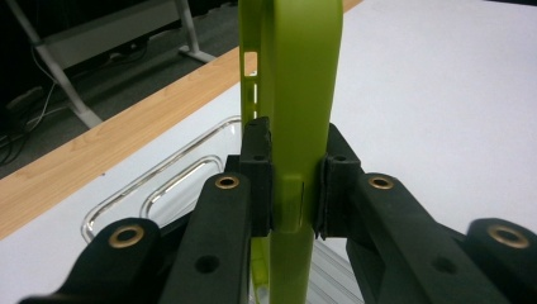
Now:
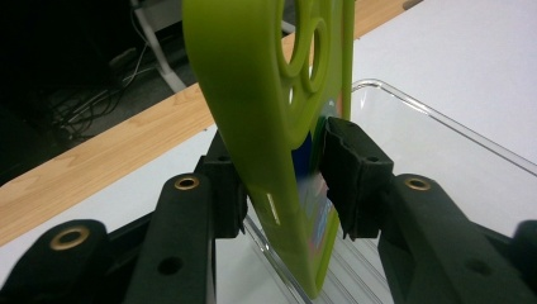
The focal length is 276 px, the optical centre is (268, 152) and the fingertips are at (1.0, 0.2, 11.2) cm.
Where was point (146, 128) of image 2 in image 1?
[37, 179]
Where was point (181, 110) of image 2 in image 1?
[80, 156]
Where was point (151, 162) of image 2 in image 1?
[40, 217]
